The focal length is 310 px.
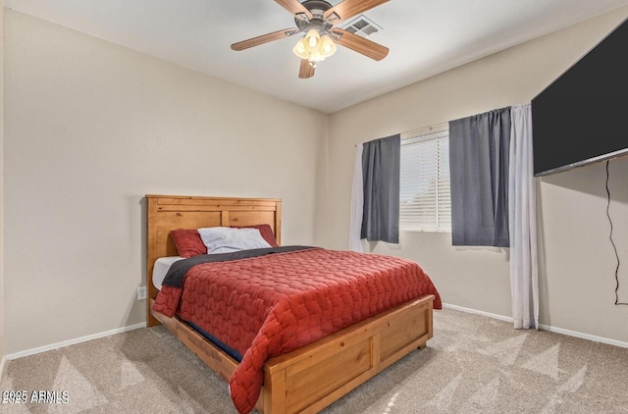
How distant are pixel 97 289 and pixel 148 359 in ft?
2.99

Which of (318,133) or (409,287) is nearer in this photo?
(409,287)

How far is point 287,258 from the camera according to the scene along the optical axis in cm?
263

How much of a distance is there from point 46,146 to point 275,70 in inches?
85.7

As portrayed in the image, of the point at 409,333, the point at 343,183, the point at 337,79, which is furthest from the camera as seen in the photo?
the point at 343,183

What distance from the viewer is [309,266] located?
2.29m

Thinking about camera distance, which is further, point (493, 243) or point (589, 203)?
point (493, 243)

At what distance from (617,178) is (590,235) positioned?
1.59 ft

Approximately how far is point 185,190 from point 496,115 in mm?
3214

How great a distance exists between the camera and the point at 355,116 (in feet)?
14.5

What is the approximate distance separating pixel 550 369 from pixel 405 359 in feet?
3.03

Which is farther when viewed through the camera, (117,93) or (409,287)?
(117,93)

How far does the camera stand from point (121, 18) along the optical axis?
2434 mm

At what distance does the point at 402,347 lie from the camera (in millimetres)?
2150

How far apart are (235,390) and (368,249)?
303 cm

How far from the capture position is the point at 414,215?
12.1ft

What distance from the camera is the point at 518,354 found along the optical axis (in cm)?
223

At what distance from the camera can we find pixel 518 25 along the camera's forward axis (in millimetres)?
2566

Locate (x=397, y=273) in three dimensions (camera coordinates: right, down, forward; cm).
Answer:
(61, 48, 223)

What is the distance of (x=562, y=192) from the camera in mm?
2623

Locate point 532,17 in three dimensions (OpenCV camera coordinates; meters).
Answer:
(1.75, -1.52, 2.46)

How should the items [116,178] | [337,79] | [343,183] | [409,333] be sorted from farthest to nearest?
1. [343,183]
2. [337,79]
3. [116,178]
4. [409,333]

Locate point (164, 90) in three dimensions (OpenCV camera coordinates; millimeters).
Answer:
(-1509, -1173, 3094)
